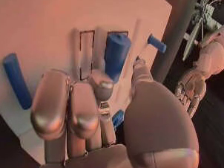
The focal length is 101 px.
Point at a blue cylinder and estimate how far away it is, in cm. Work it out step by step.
Location: (116, 55)
Edge pixels: (105, 54), (126, 58)
Size in the image = √((126 - 105)² + (58 - 54)²) = 21 px
Actual size ≈ 2.8 cm
Distance = focal length × actual size / size in the image = 101 × 2.8 / 21 = 13.5 cm
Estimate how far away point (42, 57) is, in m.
0.089
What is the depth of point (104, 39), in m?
0.124
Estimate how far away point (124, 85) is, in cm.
25.2
